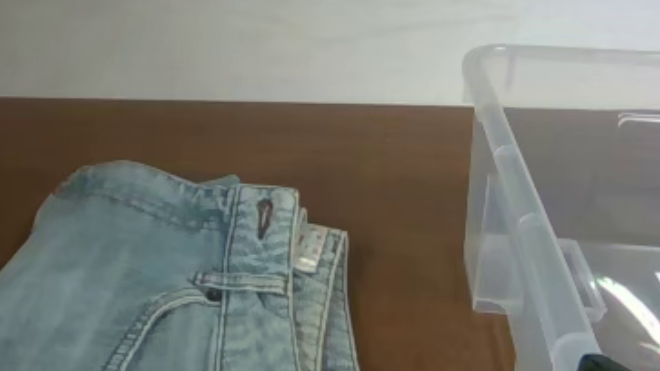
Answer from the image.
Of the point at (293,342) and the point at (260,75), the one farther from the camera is the point at (260,75).
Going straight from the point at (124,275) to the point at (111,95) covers 37 cm.
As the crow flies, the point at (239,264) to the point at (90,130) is 31 cm.
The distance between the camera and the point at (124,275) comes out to 32 cm.
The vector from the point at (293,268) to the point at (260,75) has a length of 33 cm.
